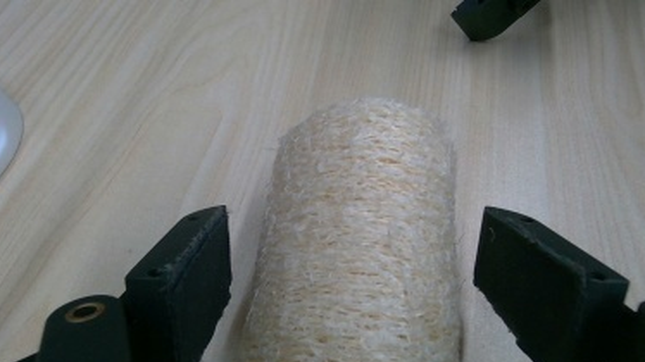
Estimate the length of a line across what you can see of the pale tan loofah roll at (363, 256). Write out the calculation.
Real size ~ 4.2 cm
Opposite edges: (259, 256), (454, 256)
Apparent size = 454 - 259 = 195 px
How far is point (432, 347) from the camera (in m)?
0.07
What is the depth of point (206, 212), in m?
0.09
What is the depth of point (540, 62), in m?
0.16
